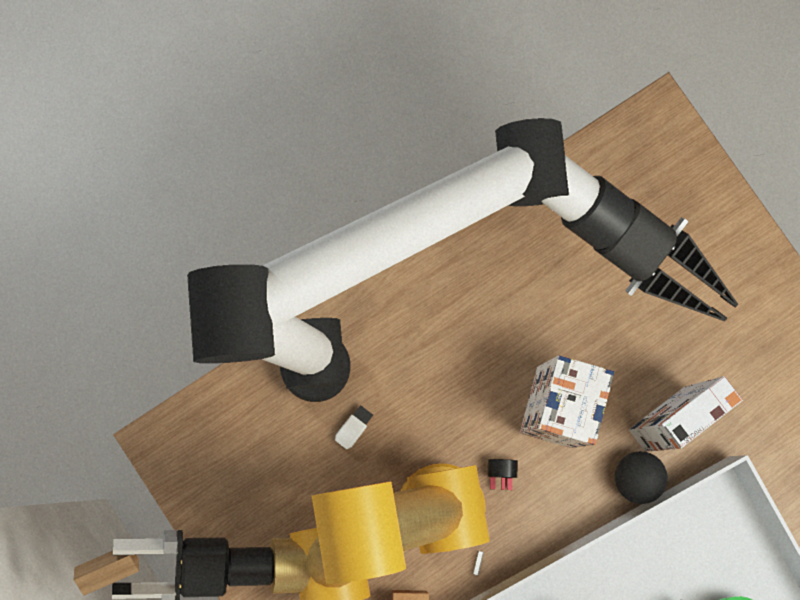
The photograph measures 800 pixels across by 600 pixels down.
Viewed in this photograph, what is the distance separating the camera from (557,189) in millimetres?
1248

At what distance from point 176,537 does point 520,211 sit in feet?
2.01

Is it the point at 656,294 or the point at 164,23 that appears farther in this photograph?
the point at 164,23

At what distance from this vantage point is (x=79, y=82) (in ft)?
8.41

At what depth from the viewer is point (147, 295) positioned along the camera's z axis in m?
2.51

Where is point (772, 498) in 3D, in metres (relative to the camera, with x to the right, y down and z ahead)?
(0.485, 0.258, 1.639)

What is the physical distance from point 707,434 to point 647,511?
15.9 centimetres

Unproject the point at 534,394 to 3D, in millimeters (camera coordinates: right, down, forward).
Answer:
(171, 120, 1598)

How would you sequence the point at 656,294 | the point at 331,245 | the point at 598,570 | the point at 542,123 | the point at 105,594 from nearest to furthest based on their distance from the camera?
1. the point at 331,245
2. the point at 542,123
3. the point at 656,294
4. the point at 598,570
5. the point at 105,594

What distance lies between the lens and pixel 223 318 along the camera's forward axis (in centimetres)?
103.0

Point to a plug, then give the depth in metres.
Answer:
(353, 427), 1.609 metres

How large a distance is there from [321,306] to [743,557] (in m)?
0.64

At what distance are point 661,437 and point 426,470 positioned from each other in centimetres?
29.4

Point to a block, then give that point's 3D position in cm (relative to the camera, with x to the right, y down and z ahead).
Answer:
(104, 571), at (-34.2, 31.4, 145.8)

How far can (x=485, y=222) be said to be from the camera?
5.484ft

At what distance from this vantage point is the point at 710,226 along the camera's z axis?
5.534 ft

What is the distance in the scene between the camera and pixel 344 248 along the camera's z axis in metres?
1.11

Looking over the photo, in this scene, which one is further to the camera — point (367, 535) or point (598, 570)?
point (598, 570)

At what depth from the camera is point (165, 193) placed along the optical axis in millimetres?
2542
